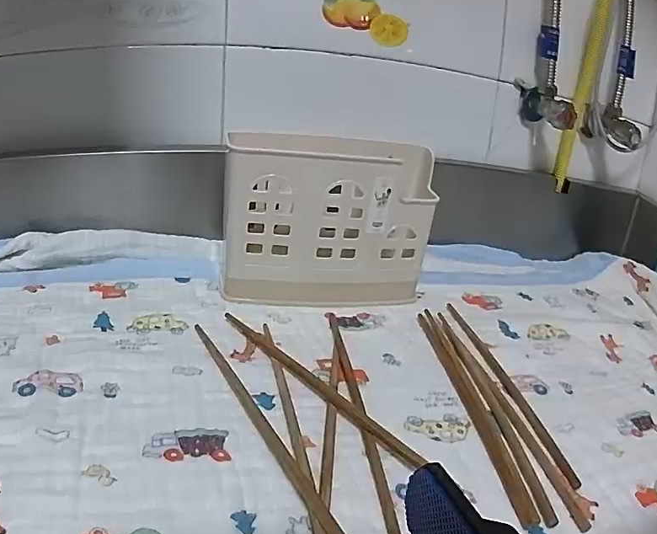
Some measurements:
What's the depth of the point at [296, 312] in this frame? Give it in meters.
0.467
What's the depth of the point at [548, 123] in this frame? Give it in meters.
0.643
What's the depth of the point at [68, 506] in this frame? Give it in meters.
0.237
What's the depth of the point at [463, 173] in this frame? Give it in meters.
0.608
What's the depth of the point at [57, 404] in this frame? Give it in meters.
0.306
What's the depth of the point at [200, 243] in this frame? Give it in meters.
0.529
